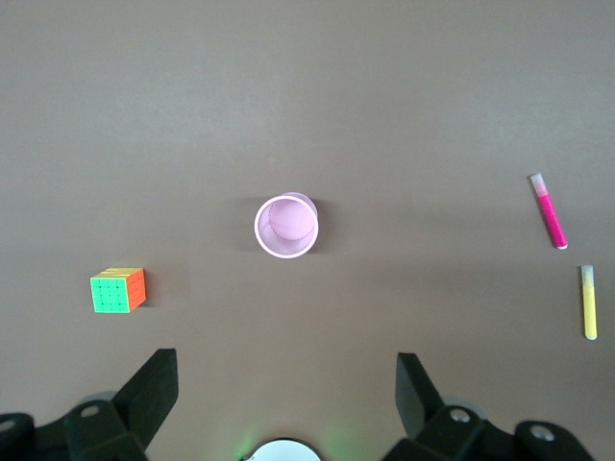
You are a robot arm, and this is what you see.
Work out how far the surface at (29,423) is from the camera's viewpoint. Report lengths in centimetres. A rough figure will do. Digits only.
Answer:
10
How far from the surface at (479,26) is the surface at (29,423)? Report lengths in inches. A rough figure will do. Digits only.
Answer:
26
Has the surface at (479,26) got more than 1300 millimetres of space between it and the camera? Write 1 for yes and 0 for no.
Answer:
0
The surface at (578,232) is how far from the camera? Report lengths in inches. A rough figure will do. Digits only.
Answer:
24
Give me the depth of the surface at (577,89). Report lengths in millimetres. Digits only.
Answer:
564
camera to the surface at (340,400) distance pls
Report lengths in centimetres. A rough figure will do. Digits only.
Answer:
68
